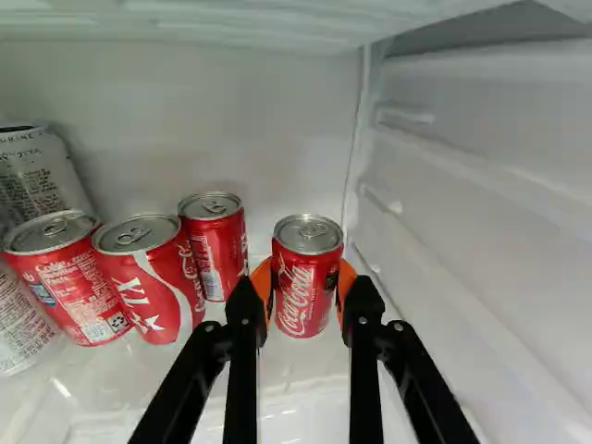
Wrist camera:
Out of the red soda can @ (146, 263) and the fridge @ (424, 124), the one further from the camera is the fridge.
The real-world length of the red soda can @ (146, 263) comes to approximately 4.3 inches.
The small red can @ (213, 216) sits 7.3 inches from the camera.
A string stretched from the red soda can @ (146, 263) to the fridge @ (424, 124) would measure 9.4 inches.
